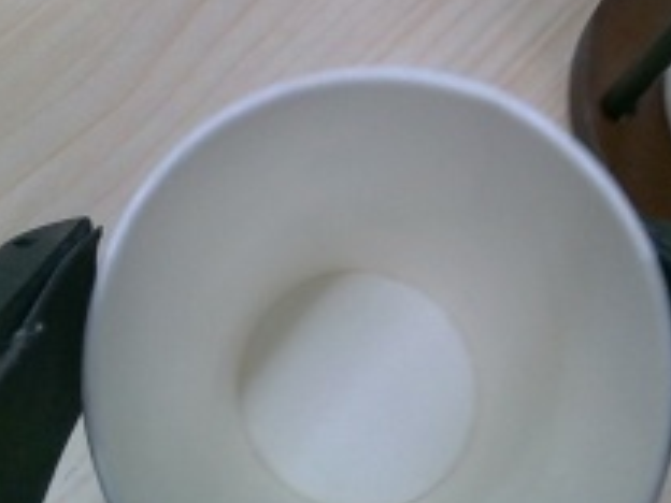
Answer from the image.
From the lens, the spot at 27,91 is about 6.9 inches away.
From the camera's viewpoint, the farther of the spot at 108,101 and the spot at 20,333 is the spot at 108,101.
Measured in 3D, the distance from the spot at 108,101 to the spot at 79,485 is 3.7 inches.
Seen from the camera, the spot at 50,317 lies at a depth of 3.0 inches.
